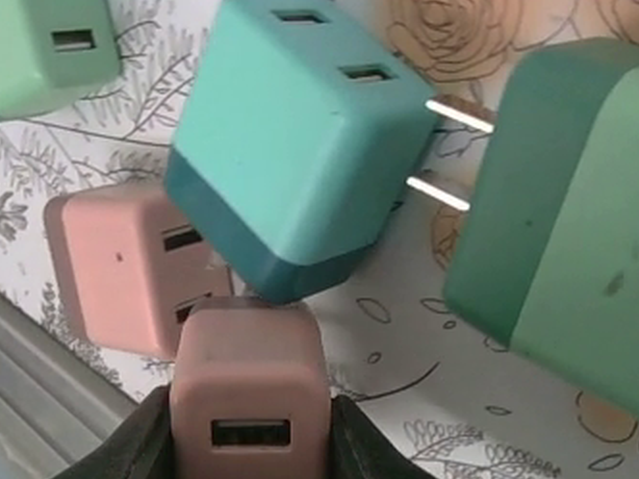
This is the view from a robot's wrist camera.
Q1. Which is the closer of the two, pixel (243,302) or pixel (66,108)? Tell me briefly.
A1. That would be pixel (243,302).

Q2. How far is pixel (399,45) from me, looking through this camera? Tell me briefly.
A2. About 0.142 m.

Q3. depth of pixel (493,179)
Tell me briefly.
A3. I'd estimate 0.104 m.

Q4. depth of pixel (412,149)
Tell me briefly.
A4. Pixel (412,149) sits about 0.134 m away.

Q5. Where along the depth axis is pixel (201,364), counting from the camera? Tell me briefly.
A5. The camera is 0.120 m from pixel (201,364).

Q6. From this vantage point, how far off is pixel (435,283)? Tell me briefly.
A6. The depth is 0.148 m.

